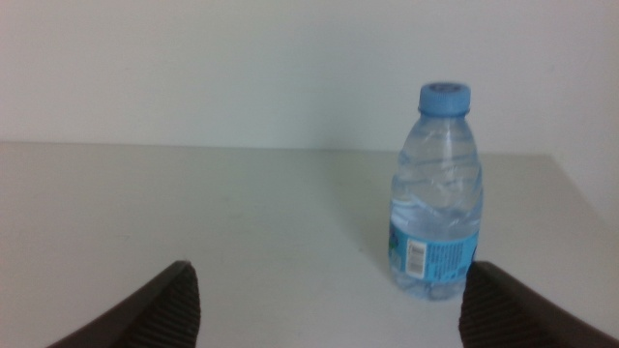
Relative to my fingertips, how far to the side is the bottle (cm)?
7.7 centimeters right, roughly.

How far in the gripper's pointing direction does the bottle lie beyond the fingertips (cm)?
16.7 centimeters along the approach axis.

